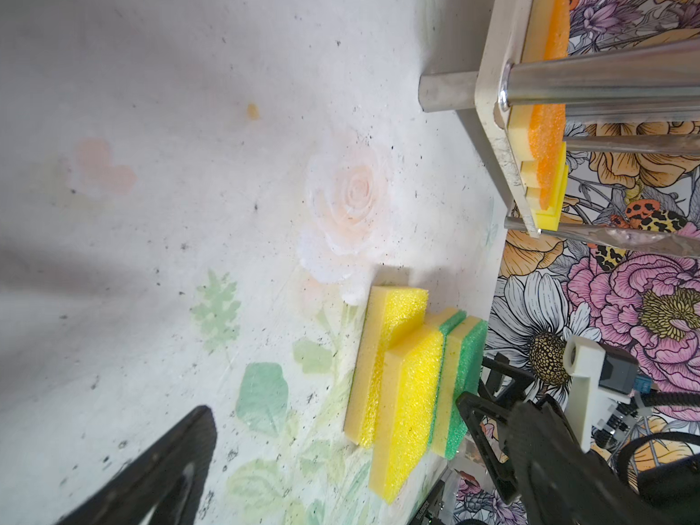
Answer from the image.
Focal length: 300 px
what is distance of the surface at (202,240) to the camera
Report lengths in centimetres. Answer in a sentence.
Measured from the camera, the surface at (202,240) is 12.7 cm away.
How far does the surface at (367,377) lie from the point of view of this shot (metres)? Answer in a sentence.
Relative to the camera, the surface at (367,377) sits at a depth of 0.232 m.
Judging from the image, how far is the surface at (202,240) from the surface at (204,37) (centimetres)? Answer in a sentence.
From the surface at (202,240) to the surface at (204,37) it is 7.1 cm.
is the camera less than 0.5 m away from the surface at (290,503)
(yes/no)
yes
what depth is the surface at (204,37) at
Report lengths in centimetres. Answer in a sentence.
The depth of the surface at (204,37) is 11.2 cm.
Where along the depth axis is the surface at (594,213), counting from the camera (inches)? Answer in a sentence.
The distance between the lens and the surface at (594,213) is 24.7 in.
